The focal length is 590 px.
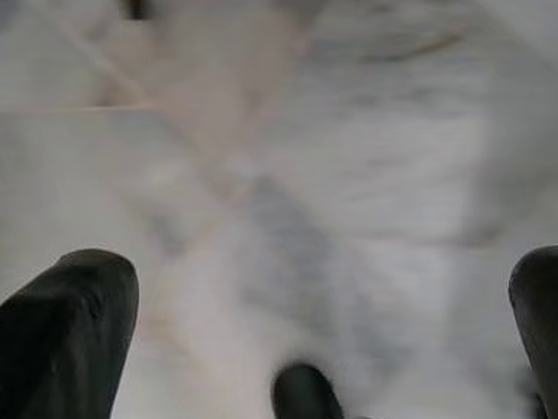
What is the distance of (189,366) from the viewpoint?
659 millimetres

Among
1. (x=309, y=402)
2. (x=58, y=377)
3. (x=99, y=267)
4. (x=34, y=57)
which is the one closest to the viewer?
(x=58, y=377)

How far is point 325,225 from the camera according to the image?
0.667 metres

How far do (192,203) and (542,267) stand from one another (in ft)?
1.985

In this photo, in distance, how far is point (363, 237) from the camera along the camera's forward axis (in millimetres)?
664

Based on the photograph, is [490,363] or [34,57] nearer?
[490,363]

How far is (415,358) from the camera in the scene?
649mm

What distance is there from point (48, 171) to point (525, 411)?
2.086 feet

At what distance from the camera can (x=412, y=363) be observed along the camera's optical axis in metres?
0.648

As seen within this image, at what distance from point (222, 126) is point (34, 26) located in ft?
1.077

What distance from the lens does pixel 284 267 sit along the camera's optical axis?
0.665m

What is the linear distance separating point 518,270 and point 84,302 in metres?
0.069

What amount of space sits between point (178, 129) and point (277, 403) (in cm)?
33.0

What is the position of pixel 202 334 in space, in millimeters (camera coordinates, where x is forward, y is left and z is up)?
(662, 86, -141)

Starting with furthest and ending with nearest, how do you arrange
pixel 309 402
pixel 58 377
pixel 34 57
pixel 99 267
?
pixel 34 57 > pixel 309 402 > pixel 99 267 > pixel 58 377

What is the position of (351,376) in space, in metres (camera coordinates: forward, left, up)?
(0.649, -0.081, -0.186)

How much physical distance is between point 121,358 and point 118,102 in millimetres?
671

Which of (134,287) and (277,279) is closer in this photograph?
(134,287)

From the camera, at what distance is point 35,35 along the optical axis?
2.653 ft

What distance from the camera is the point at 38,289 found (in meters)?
0.077

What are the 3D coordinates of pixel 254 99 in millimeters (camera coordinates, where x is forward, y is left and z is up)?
(690, 28, 126)

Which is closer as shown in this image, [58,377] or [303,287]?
[58,377]

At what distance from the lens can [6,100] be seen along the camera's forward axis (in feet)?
2.675
